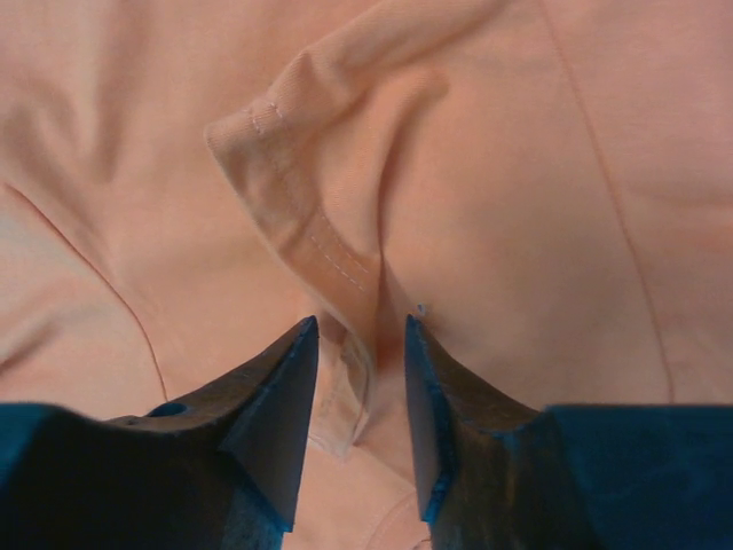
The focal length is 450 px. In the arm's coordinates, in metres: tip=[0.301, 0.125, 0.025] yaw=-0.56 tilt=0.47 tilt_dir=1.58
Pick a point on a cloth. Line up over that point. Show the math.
Cloth: pixel (227, 171)
Spot straight below the gripper: (359, 328)
Offset right in the image ≈ -0.032 m
Offset up in the image ≈ 0.054 m
Image right, in the arm's axes = (cos(yaw), sin(yaw)) = (cos(-0.56), sin(-0.56)) = (0.847, -0.531)
Image up, in the arm's axes = (-sin(yaw), cos(yaw)) = (0.531, 0.847)
Move = offset right × image right + offset up × image up = -0.032 × (0.847, -0.531) + 0.054 × (0.531, 0.847) = (0.002, 0.063) m
Target = tip + move = (0.301, 0.125) + (0.002, 0.063) = (0.303, 0.188) m
Length of the move = √(0.002² + 0.063²) = 0.063 m
Lined up to begin with (within 0.02 m)? 0.063 ≥ 0.02, so no
